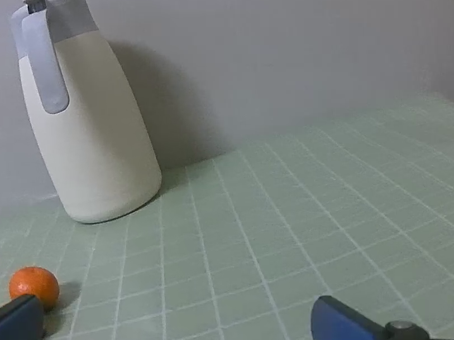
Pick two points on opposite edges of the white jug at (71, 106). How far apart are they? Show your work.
True size ≈ 12.1 cm
Endpoints: (30, 122), (129, 86)
Size in the image = sqrt((129 - 30)^2 + (122 - 86)^2) = 105 px
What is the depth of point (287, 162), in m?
0.475
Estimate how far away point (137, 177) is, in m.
0.477
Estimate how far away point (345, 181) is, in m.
0.386
